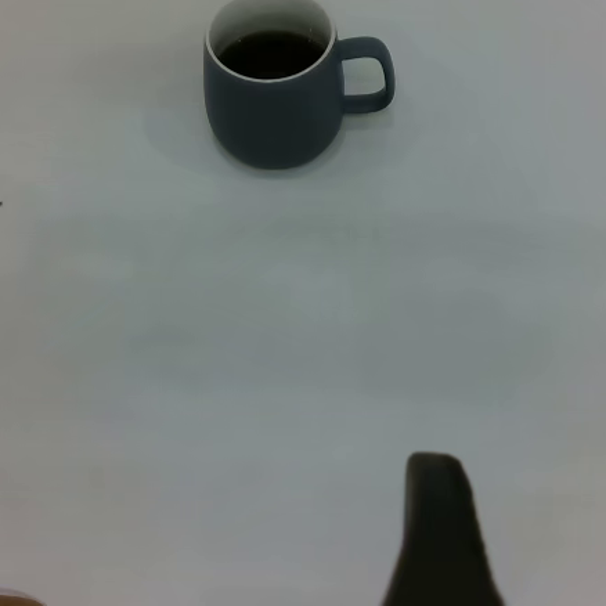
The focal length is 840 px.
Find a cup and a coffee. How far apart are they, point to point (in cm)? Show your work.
Cup: at (276, 121), depth ≈ 52.8 cm
Coffee: at (266, 56), depth ≈ 57.0 cm
Difference in the image plane ≈ 5.2 cm
Depth difference = 57.0 − 52.8 = 4.2 cm
Total distance = √(difference in the image plane² + depth difference²) = √(5.2² + 4.2²) = 6.7 cm
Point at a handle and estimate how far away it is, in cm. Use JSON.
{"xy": [361, 46], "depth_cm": 55.0}
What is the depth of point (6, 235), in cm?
54.8
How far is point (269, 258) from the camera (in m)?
0.541
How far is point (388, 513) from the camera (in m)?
0.460
